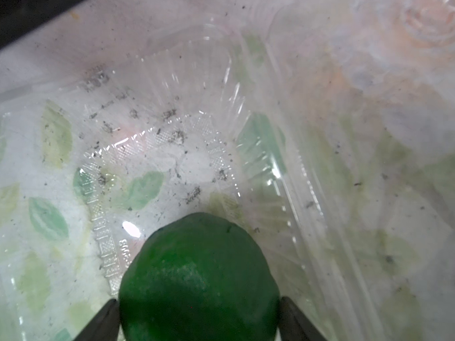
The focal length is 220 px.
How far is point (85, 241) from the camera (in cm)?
14.6
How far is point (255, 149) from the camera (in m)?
0.141
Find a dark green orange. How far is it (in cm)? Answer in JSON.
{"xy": [198, 290], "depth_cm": 8.1}
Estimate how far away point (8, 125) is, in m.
0.157
